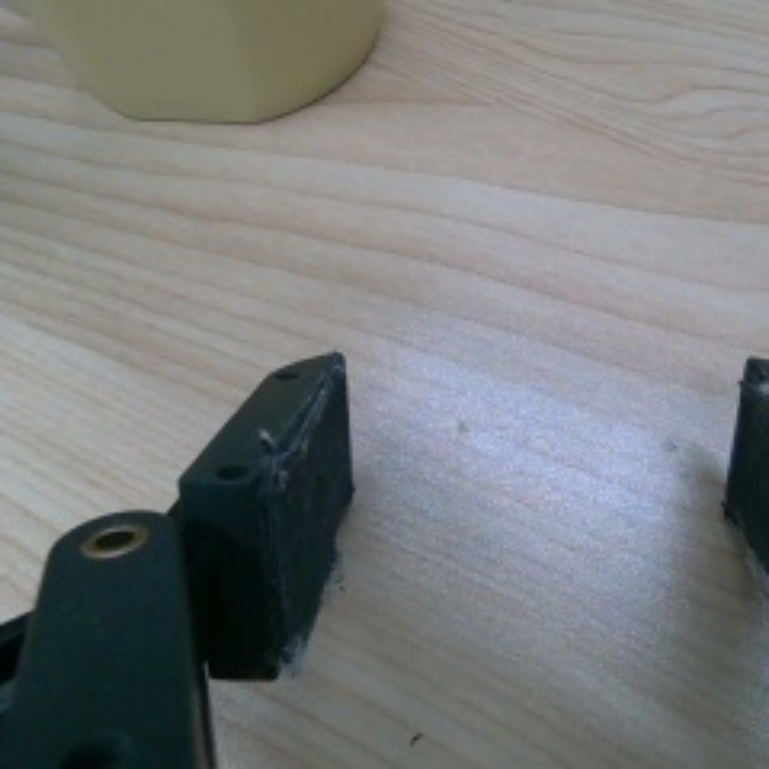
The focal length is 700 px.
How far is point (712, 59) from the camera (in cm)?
15.8
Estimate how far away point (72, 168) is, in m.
0.141
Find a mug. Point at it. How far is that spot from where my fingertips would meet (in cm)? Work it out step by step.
Where the fingertips would meet: at (540, 424), depth ≈ 11.2 cm
Mug: at (184, 59), depth ≈ 13.1 cm
Ahead = object depth - fingertip depth = 13.1 - 11.2 = 1.9 cm
Right of the fingertips ≈ -6.6 cm
Down from the fingertips ≈ -6.8 cm
Straight-line distance = sqrt(ahead^2 + right^2 + down^2) = sqrt(1.9^2 + (-6.6)^2 + (-6.8)^2) = 9.7 cm
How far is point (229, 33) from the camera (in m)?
0.127
